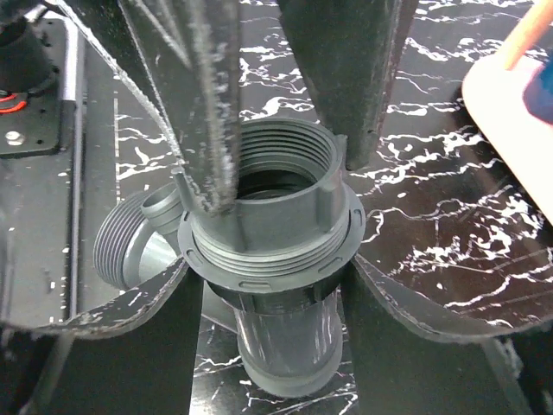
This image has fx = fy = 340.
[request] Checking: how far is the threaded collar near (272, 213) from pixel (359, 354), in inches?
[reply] 2.1 in
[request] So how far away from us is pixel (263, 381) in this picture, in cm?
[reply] 15.6 cm
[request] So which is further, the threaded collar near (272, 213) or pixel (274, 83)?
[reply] pixel (274, 83)
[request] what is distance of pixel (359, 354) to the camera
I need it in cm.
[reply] 10.6 cm
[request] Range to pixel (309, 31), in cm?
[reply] 10.8 cm
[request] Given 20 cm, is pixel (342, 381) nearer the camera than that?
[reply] no
